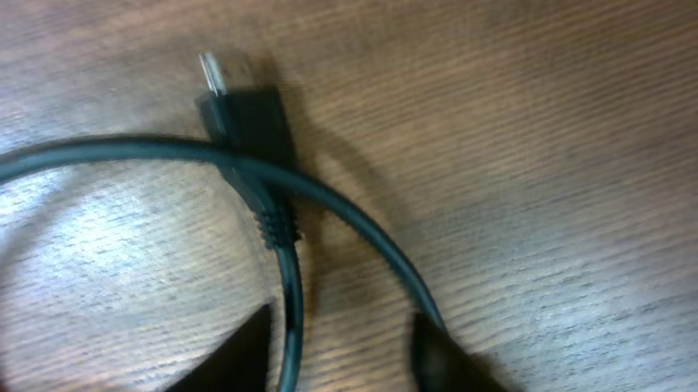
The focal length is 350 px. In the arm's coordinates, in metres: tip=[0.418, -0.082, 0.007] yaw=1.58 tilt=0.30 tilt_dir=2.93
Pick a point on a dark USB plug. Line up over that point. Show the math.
Dark USB plug: pixel (241, 109)
Spot straight below the gripper: (341, 299)
Offset right in the image ~ -0.028 m
Offset up in the image ~ 0.058 m
Image right, in the arm's axes = (cos(yaw), sin(yaw)) = (cos(1.58), sin(1.58)) = (-0.009, 1.000)
Image up, in the arm's axes = (-sin(yaw), cos(yaw)) = (-1.000, -0.009)
Move = offset right * image right + offset up * image up = -0.028 * (-0.009, 1.000) + 0.058 * (-1.000, -0.009) = (-0.058, -0.029) m
New position = tip + move = (0.418, -0.082) + (-0.058, -0.029) = (0.360, -0.111) m
Distance to move = sqrt((-0.058)**2 + (-0.029)**2) = 0.065 m
Lined up before the move (within 0.02 m)? 0.065 >= 0.02, so no
